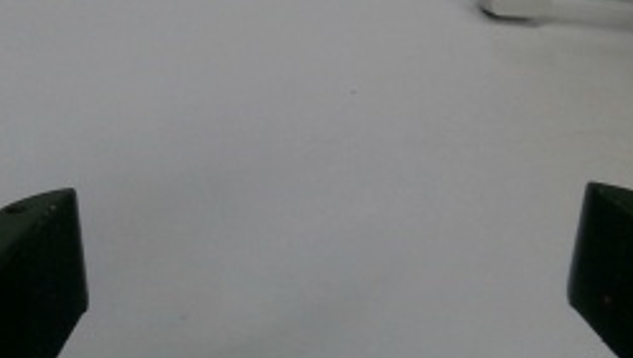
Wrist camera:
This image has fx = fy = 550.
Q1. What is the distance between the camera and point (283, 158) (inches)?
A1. Approximately 8.5 in.

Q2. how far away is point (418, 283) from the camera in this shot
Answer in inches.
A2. Point (418, 283) sits about 7.4 in away.

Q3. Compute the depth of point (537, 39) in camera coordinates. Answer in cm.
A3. The camera is 32.2 cm from point (537, 39).

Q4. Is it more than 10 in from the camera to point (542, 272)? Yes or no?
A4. no

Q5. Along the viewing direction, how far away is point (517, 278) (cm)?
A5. Approximately 20.0 cm.

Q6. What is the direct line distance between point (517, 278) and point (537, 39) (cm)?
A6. 17.5 cm or so.

